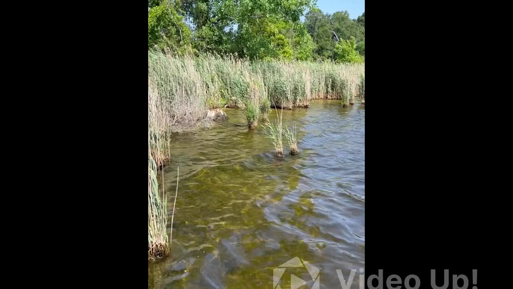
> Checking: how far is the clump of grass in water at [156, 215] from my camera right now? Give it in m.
4.63 m
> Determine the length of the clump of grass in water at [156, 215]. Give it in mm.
1000 mm
